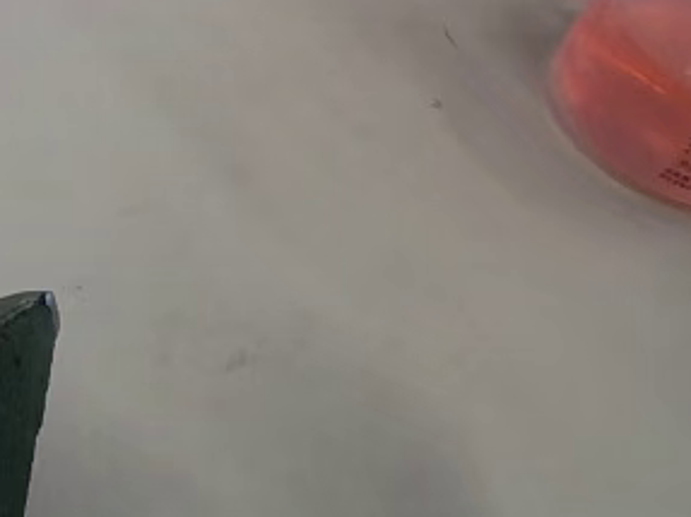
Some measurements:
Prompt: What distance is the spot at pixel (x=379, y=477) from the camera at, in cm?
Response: It's 14.0 centimeters away.

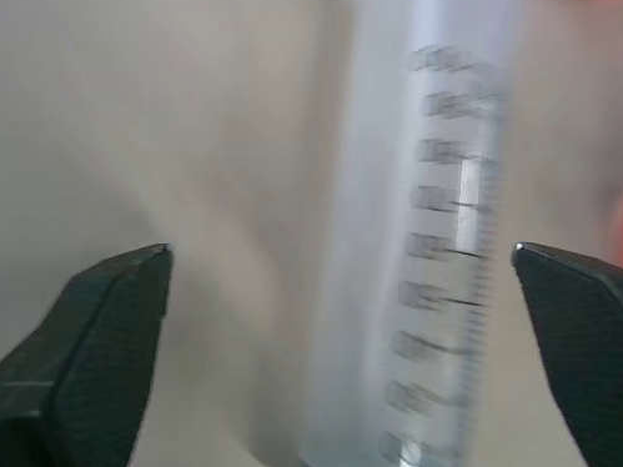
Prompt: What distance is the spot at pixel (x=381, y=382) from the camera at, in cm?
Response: It's 9.5 centimeters away.

